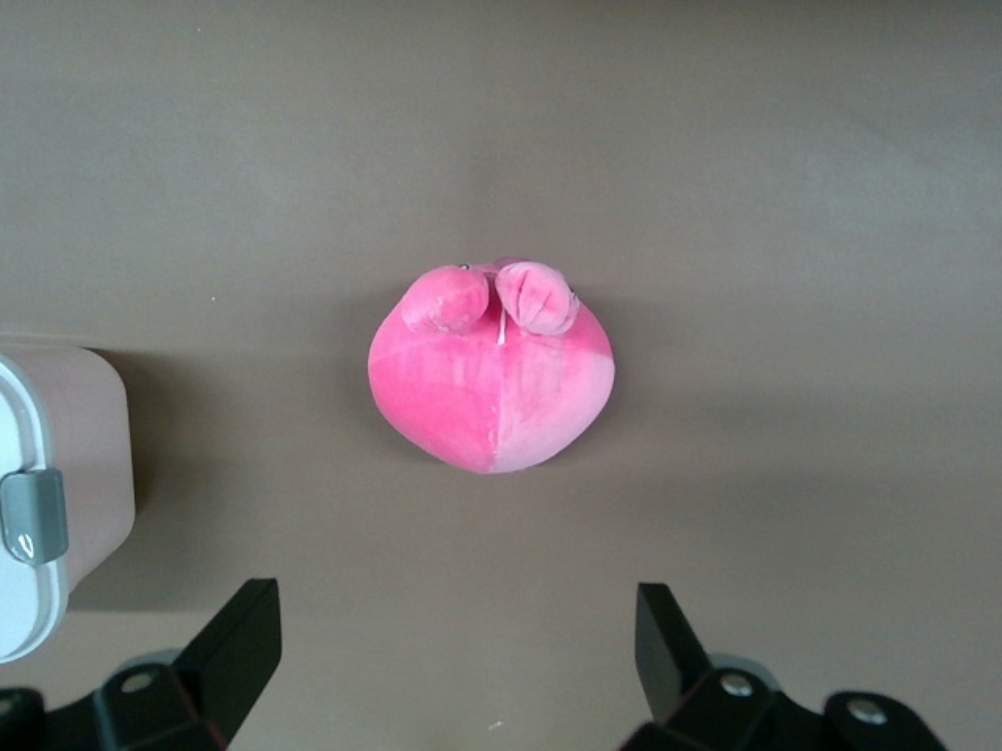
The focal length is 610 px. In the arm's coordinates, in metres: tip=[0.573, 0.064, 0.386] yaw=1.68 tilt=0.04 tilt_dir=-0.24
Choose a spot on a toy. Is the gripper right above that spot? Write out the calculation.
Toy: pixel (493, 371)
Going straight down, the gripper lands at: (489, 410)
Gap right in the picture ≈ 0.004 m
Gap up in the picture ≈ 0.027 m
Picture right, in the arm's axes = (cos(yaw), sin(yaw)) = (cos(1.68), sin(1.68)) = (-0.109, 0.994)
Picture up, in the arm's axes = (-sin(yaw), cos(yaw)) = (-0.994, -0.109)
Move = gap right × picture right + gap up × picture up = 0.004 × (-0.109, 0.994) + 0.027 × (-0.994, -0.109) = (-0.027, 0.001) m
New position = tip + move = (0.573, 0.064) + (-0.027, 0.001) = (0.546, 0.065) m
Length of the move = √((-0.027)² + 0.001²) = 0.027 m
Lined up (within 0.02 m)? 0.027 ≥ 0.02, so no
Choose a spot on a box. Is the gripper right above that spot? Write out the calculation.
Box: pixel (55, 501)
Going straight down, the gripper lands at: (489, 410)
Gap right in the picture ≈ -0.303 m
Gap up in the picture ≈ -0.060 m
Picture right, in the arm's axes = (cos(yaw), sin(yaw)) = (cos(1.68), sin(1.68)) = (-0.109, 0.994)
Picture up, in the arm's axes = (-sin(yaw), cos(yaw)) = (-0.994, -0.109)
Move = gap right × picture right + gap up × picture up = -0.303 × (-0.109, 0.994) + (-0.060) × (-0.994, -0.109) = (0.093, -0.295) m
New position = tip + move = (0.573, 0.064) + (0.093, -0.295) = (0.666, -0.231) m
Length of the move = √(0.093² + (-0.295)²) = 0.309 m
Lined up (within 0.02 m)? 0.309 ≥ 0.02, so no
